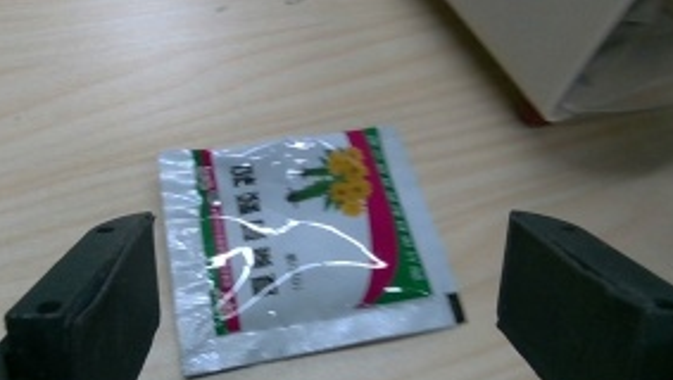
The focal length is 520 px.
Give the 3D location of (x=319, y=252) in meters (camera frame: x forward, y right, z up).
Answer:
(0.154, -0.005, -0.019)

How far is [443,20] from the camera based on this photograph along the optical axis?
0.237 meters

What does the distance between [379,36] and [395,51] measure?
10mm

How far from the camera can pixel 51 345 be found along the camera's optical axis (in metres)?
0.061

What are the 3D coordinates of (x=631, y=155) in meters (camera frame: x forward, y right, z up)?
(0.208, 0.112, 0.013)

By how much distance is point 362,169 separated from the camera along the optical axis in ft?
0.547

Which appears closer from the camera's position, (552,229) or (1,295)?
(552,229)

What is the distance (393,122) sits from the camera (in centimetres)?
19.8

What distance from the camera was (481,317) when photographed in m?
0.159

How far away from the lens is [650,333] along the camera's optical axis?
0.226ft

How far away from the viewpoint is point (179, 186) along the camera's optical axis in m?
0.157

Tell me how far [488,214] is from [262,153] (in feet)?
0.261

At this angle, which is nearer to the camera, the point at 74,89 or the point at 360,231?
the point at 360,231

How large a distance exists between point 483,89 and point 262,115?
0.300ft

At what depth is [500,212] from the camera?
0.597ft

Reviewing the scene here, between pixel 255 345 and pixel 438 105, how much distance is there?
0.119 m

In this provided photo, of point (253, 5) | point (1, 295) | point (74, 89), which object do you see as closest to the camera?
point (1, 295)

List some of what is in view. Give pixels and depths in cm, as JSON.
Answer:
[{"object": "small silver packet", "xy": [303, 245], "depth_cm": 15.4}]
